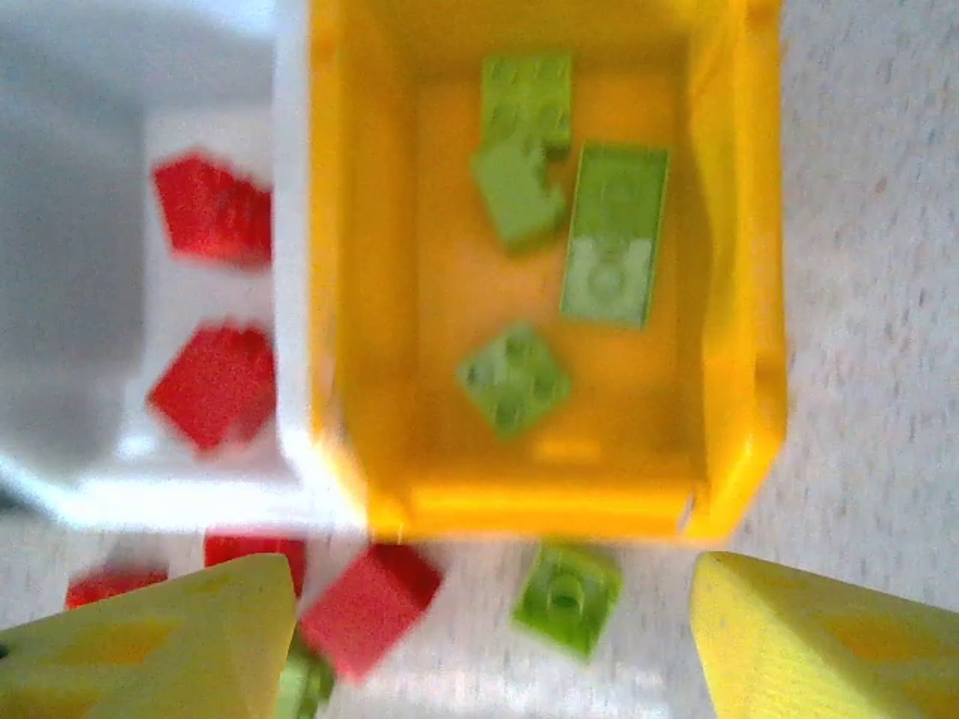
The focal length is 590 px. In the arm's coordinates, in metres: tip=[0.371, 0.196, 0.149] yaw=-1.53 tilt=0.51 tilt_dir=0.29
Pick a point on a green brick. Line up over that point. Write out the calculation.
Green brick: at (514, 381)
Going straight down, the gripper lands at: (529, 483)
Error right in the picture: about -0.006 m
Error up in the picture: about 0.032 m
Picture right, in the arm's axes = (cos(yaw), sin(yaw)) = (cos(-1.53), sin(-1.53)) = (0.041, -0.999)
Picture up, in the arm's axes = (-sin(yaw), cos(yaw)) = (0.999, 0.041)
Move = error right * picture right + error up * picture up = -0.006 * (0.041, -0.999) + 0.032 * (0.999, 0.041) = (0.032, 0.007) m
New position = tip + move = (0.371, 0.196) + (0.032, 0.007) = (0.403, 0.203) m
Length of the move = sqrt(0.032^2 + 0.007^2) = 0.033 m
Lined up to begin with (within 0.02 m)? 0.033 >= 0.02, so no
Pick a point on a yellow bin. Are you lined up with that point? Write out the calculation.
Yellow bin: at (664, 441)
Going straight down, the gripper lands at: (529, 483)
Error right in the picture: about 0.047 m
Error up in the picture: about 0.009 m
Picture right, in the arm's axes = (cos(yaw), sin(yaw)) = (cos(-1.53), sin(-1.53)) = (0.041, -0.999)
Picture up, in the arm's axes = (-sin(yaw), cos(yaw)) = (0.999, 0.041)
Move = error right * picture right + error up * picture up = 0.047 * (0.041, -0.999) + 0.009 * (0.999, 0.041) = (0.011, -0.047) m
New position = tip + move = (0.371, 0.196) + (0.011, -0.047) = (0.382, 0.149) m
Length of the move = sqrt(0.011^2 + (-0.047)^2) = 0.048 m
Lined up (within 0.02 m)? 0.048 >= 0.02, so no
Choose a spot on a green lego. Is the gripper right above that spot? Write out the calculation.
Green lego: at (528, 89)
Going straight down, the gripper lands at: (529, 483)
Error right in the picture: about 0.000 m
Error up in the picture: about 0.134 m
Picture right, in the arm's axes = (cos(yaw), sin(yaw)) = (cos(-1.53), sin(-1.53)) = (0.041, -0.999)
Picture up, in the arm's axes = (-sin(yaw), cos(yaw)) = (0.999, 0.041)
Move = error right * picture right + error up * picture up = 0.000 * (0.041, -0.999) + 0.134 * (0.999, 0.041) = (0.134, 0.005) m
New position = tip + move = (0.371, 0.196) + (0.134, 0.005) = (0.505, 0.201) m
Length of the move = sqrt(0.134^2 + 0.005^2) = 0.134 m
Lined up (within 0.02 m)? 0.134 >= 0.02, so no
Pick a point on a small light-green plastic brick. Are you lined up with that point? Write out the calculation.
Small light-green plastic brick: at (621, 186)
Going straight down, the gripper lands at: (529, 483)
Error right in the picture: about 0.033 m
Error up in the picture: about 0.102 m
Picture right, in the arm's axes = (cos(yaw), sin(yaw)) = (cos(-1.53), sin(-1.53)) = (0.041, -0.999)
Picture up, in the arm's axes = (-sin(yaw), cos(yaw)) = (0.999, 0.041)
Move = error right * picture right + error up * picture up = 0.033 * (0.041, -0.999) + 0.102 * (0.999, 0.041) = (0.103, -0.029) m
New position = tip + move = (0.371, 0.196) + (0.103, -0.029) = (0.474, 0.167) m
Length of the move = sqrt(0.103^2 + (-0.029)^2) = 0.107 m
Lined up (within 0.02 m)? 0.107 >= 0.02, so no
